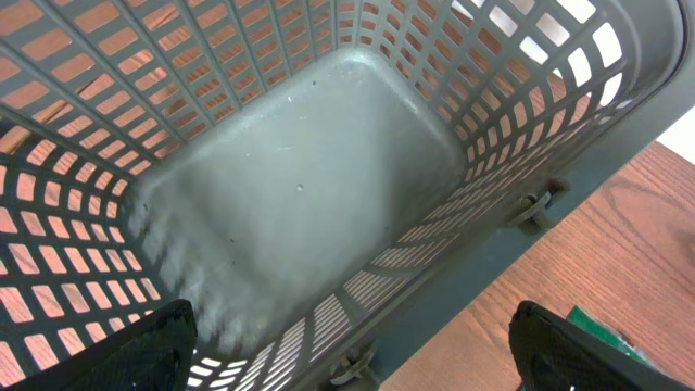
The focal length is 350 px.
Input: nearer the camera? pixel (452, 177) or pixel (655, 124)
Output: Pixel (655, 124)
Input: Pixel (248, 312) is it farther from camera than pixel (103, 87)? True or false?
Output: True
Input: Where along the depth axis is pixel (672, 39), counting from the camera?
Output: 19.1 centimeters
Input: What's the range from the camera to pixel (500, 287)?
Output: 40.3 centimeters
